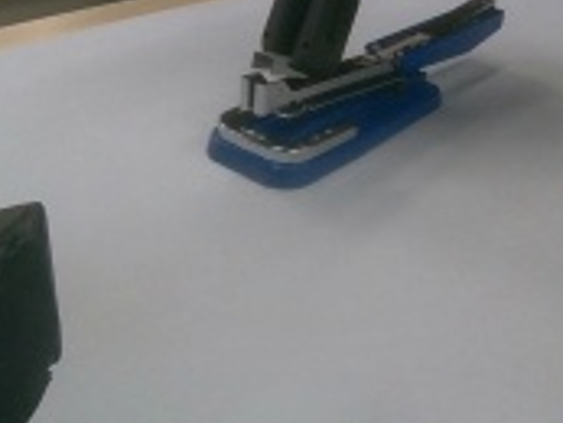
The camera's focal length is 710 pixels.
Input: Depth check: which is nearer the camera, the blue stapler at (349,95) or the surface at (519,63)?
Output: The blue stapler at (349,95)
